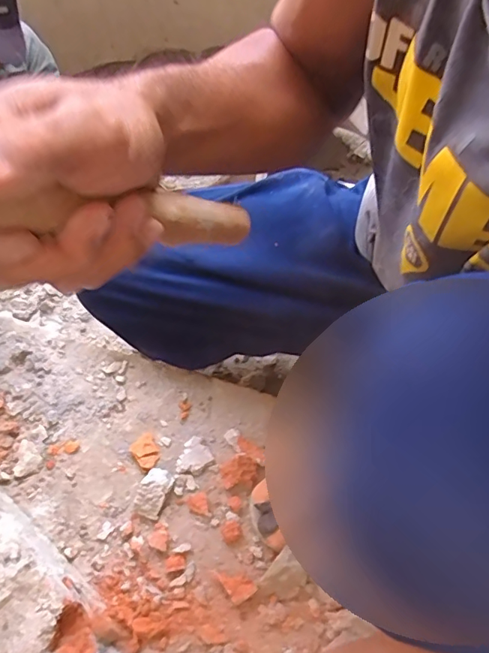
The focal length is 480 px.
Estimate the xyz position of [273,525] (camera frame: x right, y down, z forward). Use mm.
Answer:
(32, 222, 540)

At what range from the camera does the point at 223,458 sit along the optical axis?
0.58 m

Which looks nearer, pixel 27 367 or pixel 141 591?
pixel 141 591

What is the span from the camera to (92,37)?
1.62m

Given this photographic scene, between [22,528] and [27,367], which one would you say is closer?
[22,528]

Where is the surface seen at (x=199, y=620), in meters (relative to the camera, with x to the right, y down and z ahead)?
(-0.050, 0.322, 0.531)

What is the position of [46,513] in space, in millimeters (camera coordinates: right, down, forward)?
(-222, 211, 545)

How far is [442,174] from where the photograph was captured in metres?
0.25

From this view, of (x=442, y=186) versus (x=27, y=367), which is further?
(x=27, y=367)

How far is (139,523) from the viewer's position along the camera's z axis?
0.56 m

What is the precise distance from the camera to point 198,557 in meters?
0.55

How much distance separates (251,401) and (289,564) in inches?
7.32

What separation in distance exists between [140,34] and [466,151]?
1.74 m

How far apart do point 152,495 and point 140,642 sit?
0.15 metres

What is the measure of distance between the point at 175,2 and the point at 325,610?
161.1cm

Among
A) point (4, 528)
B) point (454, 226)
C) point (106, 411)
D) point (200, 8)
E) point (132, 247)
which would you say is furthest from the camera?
point (200, 8)

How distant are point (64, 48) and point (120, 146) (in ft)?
5.64

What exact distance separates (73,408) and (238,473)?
216 millimetres

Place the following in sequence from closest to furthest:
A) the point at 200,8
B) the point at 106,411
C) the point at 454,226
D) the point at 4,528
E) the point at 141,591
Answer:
the point at 454,226 < the point at 4,528 < the point at 141,591 < the point at 106,411 < the point at 200,8

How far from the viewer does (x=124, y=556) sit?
0.55 metres

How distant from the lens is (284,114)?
357 mm

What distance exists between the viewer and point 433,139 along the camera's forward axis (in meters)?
0.25

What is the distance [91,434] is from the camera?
1.918 ft
